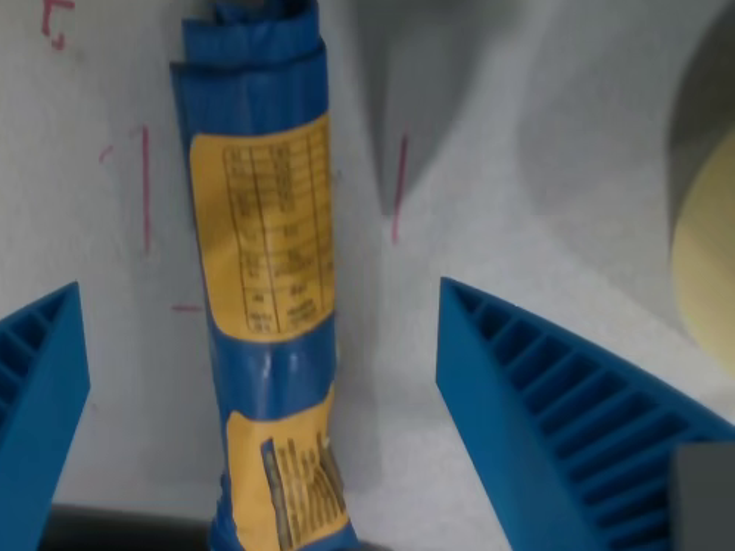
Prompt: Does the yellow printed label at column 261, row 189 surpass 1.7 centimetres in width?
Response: Yes

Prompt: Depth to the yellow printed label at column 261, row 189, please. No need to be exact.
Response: That's 19 centimetres.

